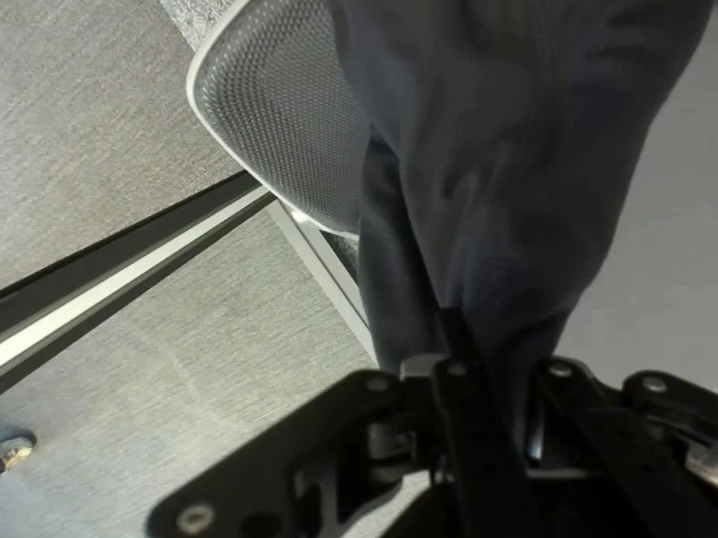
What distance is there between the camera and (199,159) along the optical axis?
5.253 ft

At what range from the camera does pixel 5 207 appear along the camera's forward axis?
1.80 metres

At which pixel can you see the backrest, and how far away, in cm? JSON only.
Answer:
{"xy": [281, 107], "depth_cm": 28.3}

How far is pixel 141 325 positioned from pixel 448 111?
1.81 metres

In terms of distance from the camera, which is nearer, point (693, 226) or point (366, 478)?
point (366, 478)

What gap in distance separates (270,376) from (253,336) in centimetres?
14.4

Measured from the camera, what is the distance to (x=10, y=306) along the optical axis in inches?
22.50

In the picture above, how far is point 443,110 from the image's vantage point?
167 mm

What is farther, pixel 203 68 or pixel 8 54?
pixel 8 54

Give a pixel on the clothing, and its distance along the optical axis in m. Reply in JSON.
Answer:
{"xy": [518, 145], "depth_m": 0.157}

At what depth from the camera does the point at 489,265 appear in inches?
6.02

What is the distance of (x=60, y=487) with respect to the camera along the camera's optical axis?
2.20 m

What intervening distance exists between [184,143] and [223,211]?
54.4 centimetres

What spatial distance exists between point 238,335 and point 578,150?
167.0 centimetres

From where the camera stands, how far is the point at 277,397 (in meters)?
1.80

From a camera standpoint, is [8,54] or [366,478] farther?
[8,54]

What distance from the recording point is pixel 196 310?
1.75 metres

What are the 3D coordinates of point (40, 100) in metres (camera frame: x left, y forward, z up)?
(0.914, 1.639, 0.485)

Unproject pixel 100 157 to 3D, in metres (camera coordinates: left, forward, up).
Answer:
(0.754, 1.662, 0.325)
